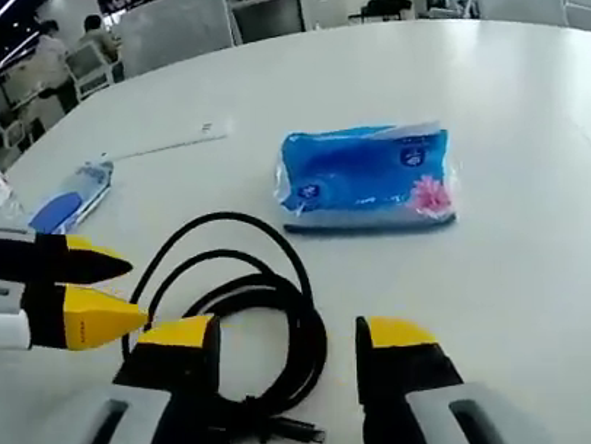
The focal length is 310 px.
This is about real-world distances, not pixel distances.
[INFO] spatial distance the point at <446, 29> to the point at <369, 128>: 729 millimeters
[INFO] farther target (the point at <181, 123>, the point at <306, 169>): the point at <181, 123>
[INFO] the point at <182, 118> or the point at <369, 128> farther away: the point at <182, 118>
[INFO] nearest pick (the point at <446, 29>, the point at <354, 258>): the point at <354, 258>
[INFO] the point at <332, 10> distance from viewpoint: 2518 millimeters
[INFO] the point at <332, 10> ↔ the point at <306, 169> distance: 3080 millimeters
[INFO] point-to-point distance the point at <182, 118>–the point at <181, 123>: 17 millimeters
